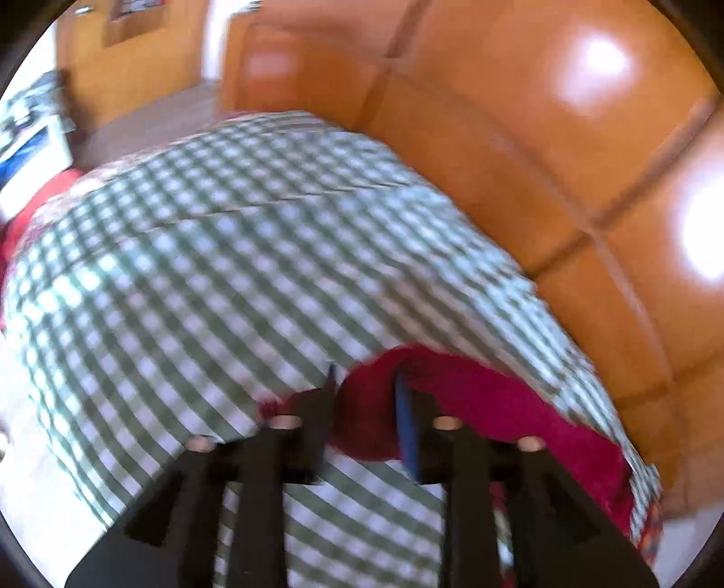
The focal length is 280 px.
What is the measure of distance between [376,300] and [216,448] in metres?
0.22

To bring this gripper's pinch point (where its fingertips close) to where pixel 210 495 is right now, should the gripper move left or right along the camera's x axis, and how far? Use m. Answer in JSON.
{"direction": "left", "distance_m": 0.036}

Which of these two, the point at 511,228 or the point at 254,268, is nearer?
the point at 254,268

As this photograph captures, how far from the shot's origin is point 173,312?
0.653ft

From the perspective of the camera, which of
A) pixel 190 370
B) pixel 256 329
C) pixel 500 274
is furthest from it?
pixel 500 274

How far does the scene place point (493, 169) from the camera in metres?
0.34

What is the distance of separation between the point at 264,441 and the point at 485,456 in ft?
0.19

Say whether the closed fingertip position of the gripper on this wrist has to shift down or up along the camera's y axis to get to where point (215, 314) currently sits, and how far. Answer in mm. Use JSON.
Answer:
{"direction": "up", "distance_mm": 26}

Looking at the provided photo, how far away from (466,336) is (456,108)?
32.2cm

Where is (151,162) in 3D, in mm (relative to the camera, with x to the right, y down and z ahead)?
(-262, -178, 245)

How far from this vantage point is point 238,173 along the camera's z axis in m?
0.28

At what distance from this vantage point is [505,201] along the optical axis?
363 millimetres

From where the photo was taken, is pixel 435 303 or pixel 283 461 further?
pixel 435 303

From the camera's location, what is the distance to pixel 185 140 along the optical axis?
279 millimetres

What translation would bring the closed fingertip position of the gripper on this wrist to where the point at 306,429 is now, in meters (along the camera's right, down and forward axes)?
(-0.015, 0.001, -0.057)

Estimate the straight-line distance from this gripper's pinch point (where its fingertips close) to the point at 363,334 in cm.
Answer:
12.5

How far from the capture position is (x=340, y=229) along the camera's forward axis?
294 millimetres

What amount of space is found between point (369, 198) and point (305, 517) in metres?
0.34

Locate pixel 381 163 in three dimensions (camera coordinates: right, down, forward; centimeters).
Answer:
(3.1, -20.2, 36.8)

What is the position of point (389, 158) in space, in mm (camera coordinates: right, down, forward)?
(45, -221, 382)

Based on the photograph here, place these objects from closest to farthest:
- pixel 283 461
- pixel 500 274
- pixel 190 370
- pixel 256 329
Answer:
pixel 283 461
pixel 190 370
pixel 256 329
pixel 500 274

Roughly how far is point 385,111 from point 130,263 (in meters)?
0.42

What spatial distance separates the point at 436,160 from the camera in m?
0.39

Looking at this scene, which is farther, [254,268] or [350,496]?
[254,268]

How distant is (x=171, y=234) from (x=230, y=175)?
10.5 centimetres

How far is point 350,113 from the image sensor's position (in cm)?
41.7

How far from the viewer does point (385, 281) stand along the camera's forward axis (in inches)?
11.31
